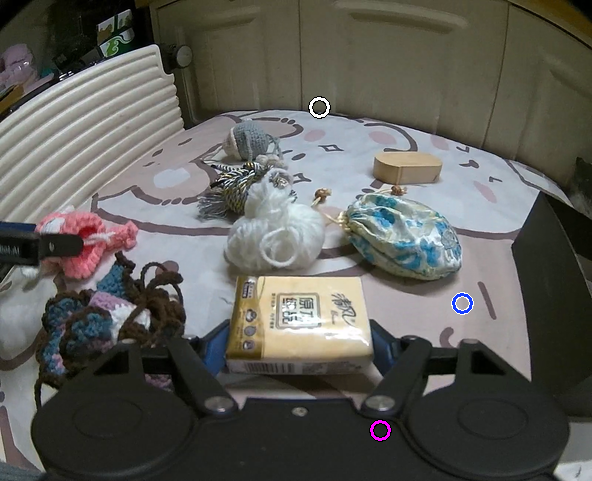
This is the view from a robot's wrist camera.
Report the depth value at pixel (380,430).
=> Around 47 mm.
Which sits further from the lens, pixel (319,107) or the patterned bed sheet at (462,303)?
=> Pixel (319,107).
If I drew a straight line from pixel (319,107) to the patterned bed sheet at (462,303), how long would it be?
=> Around 431 mm.
